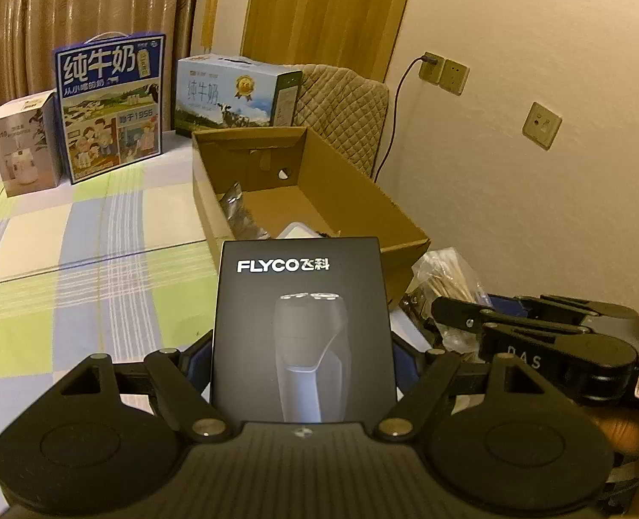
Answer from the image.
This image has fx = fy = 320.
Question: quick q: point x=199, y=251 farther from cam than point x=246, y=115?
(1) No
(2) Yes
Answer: (1)

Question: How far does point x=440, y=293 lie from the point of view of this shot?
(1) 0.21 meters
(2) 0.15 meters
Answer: (1)

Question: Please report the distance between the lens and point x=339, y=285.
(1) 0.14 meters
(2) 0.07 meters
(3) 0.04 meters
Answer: (1)

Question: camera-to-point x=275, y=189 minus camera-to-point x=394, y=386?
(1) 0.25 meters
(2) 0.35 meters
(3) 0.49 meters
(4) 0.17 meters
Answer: (3)

